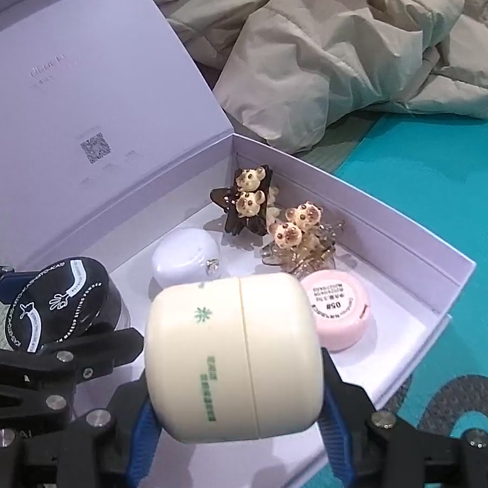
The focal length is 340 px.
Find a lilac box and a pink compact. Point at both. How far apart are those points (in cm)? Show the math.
Lilac box: pixel (47, 64), depth ≈ 19.8 cm
Pink compact: pixel (337, 296), depth ≈ 19.1 cm
Gap in the image plane ≈ 27.6 cm
Depth gap = 19.8 - 19.1 = 0.7 cm
Straight-line distance = sqrt(gap in the image plane^2 + depth gap^2) = sqrt(27.6^2 + 0.7^2) = 27.6 cm
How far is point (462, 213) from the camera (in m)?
0.253
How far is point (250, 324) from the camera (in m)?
0.080
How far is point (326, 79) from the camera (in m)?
0.284
